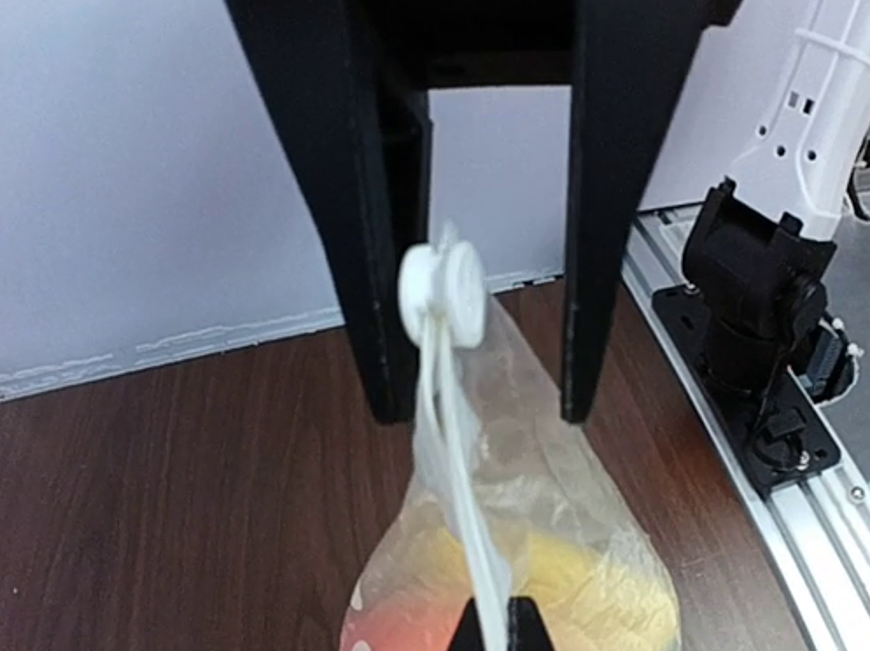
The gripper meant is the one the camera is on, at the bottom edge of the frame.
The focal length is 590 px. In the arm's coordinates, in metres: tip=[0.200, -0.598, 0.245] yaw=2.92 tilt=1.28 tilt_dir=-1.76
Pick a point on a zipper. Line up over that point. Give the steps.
Zipper: pixel (457, 457)
Spot straight below the gripper: (500, 622)
Offset right in the image ≈ -0.004 m
Offset up in the image ≈ 0.019 m
Image right, in the arm's axes = (cos(yaw), sin(yaw)) = (cos(2.92), sin(2.92)) = (-0.976, 0.220)
Image up, in the arm's axes = (-sin(yaw), cos(yaw)) = (-0.220, -0.976)
Move = offset right * image right + offset up * image up = -0.004 * (-0.976, 0.220) + 0.019 * (-0.220, -0.976) = (0.000, -0.019) m
Goal = tip + move = (0.200, -0.598) + (0.000, -0.019) = (0.200, -0.617) m
Distance to move = sqrt(0.000^2 + (-0.019)^2) = 0.019 m
Lined up already (within 0.02 m)? 0.019 < 0.02, so yes
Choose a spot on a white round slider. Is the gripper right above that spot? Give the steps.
White round slider: pixel (442, 296)
Spot straight below the gripper: (500, 622)
Offset right in the image ≈ -0.004 m
Offset up in the image ≈ 0.030 m
Image right, in the arm's axes = (cos(yaw), sin(yaw)) = (cos(2.92), sin(2.92)) = (-0.976, 0.220)
Image up, in the arm's axes = (-sin(yaw), cos(yaw)) = (-0.220, -0.976)
Move = offset right * image right + offset up * image up = -0.004 * (-0.976, 0.220) + 0.030 * (-0.220, -0.976) = (-0.003, -0.030) m
Goal = tip + move = (0.200, -0.598) + (-0.003, -0.030) = (0.197, -0.628) m
Distance to move = sqrt((-0.003)^2 + (-0.030)^2) = 0.030 m
Lined up (within 0.02 m)? 0.030 >= 0.02, so no
